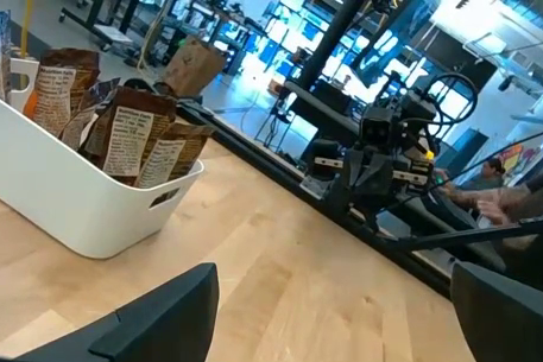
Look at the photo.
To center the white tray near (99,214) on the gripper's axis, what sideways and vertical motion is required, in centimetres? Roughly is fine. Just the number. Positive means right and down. (-16, 4)
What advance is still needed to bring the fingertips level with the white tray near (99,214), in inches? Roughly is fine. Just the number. 7
